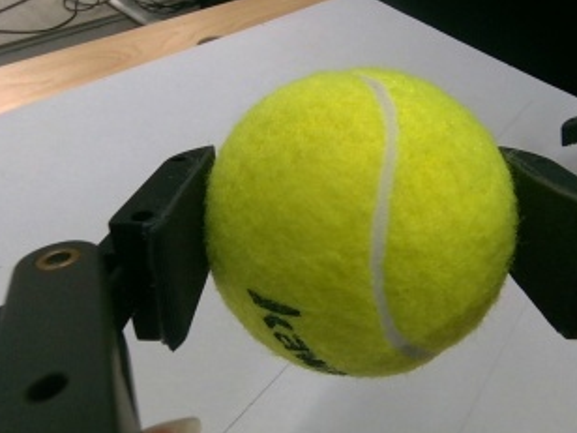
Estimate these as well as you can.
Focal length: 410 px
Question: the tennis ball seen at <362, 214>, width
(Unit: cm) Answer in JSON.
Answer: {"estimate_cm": 5.5}

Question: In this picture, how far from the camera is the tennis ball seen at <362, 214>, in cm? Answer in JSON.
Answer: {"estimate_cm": 5.8}

